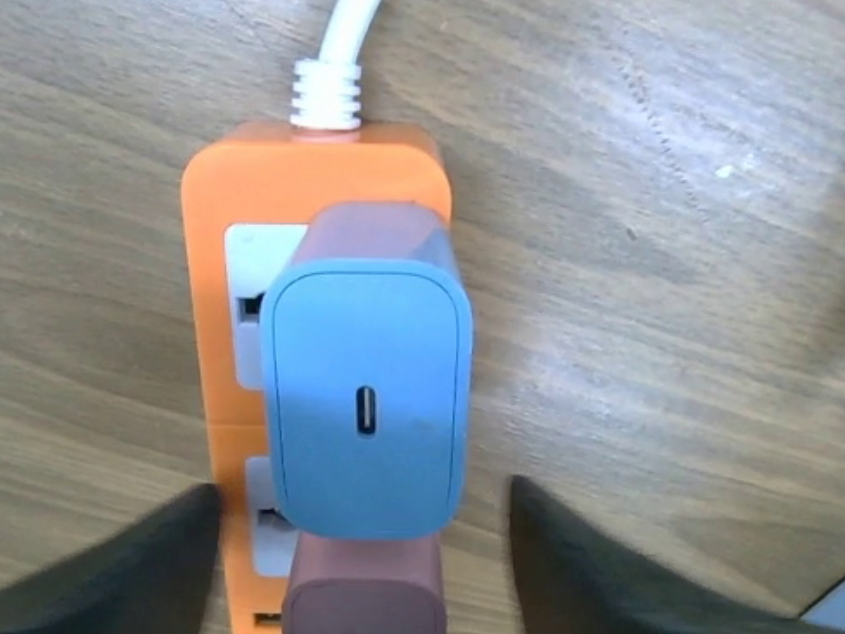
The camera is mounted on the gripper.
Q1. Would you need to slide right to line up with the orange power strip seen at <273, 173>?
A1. no

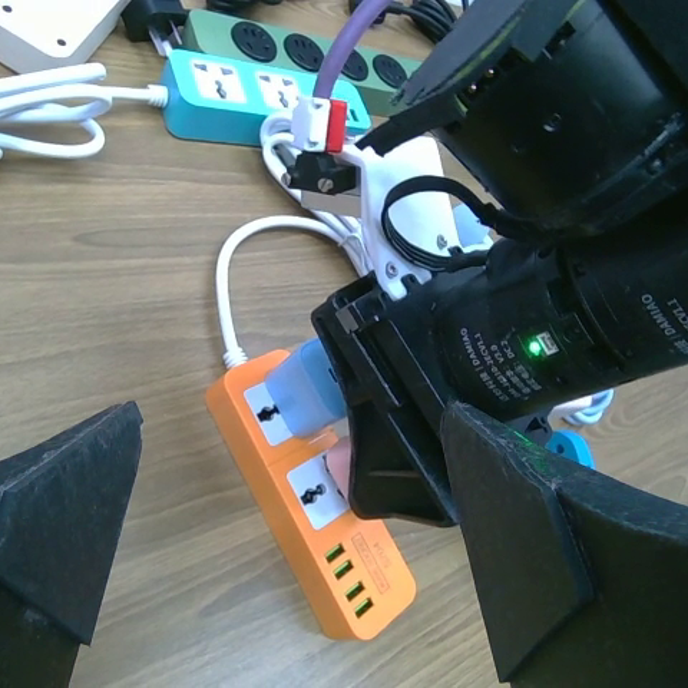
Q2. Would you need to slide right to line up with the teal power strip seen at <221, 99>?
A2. no

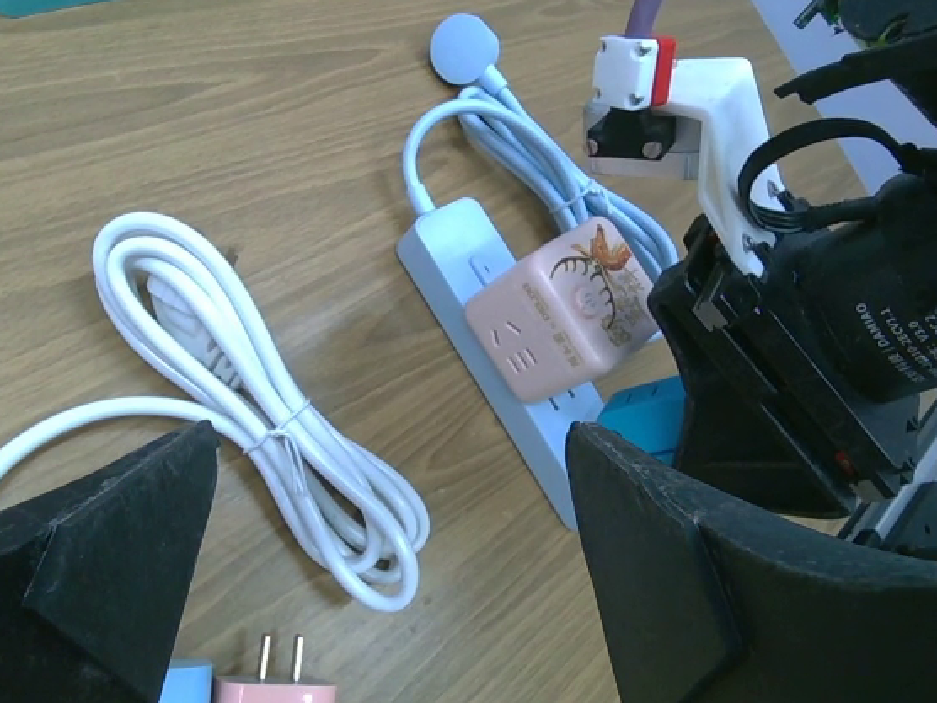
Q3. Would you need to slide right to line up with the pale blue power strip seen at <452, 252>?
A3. yes

